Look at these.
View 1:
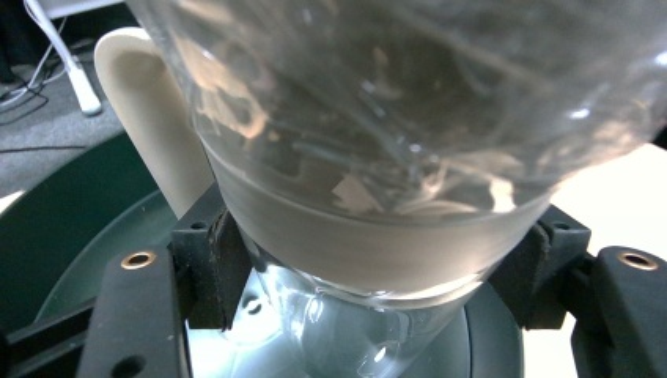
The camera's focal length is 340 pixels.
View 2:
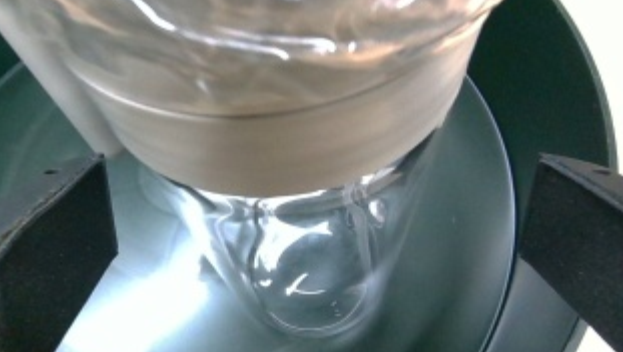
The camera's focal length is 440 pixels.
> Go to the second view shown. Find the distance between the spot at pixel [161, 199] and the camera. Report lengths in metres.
0.20 meters
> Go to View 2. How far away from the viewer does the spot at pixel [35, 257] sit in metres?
0.07 meters
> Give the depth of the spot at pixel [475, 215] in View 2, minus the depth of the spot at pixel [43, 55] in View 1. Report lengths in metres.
-1.42 meters
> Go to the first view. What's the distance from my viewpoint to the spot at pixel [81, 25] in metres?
1.68 meters
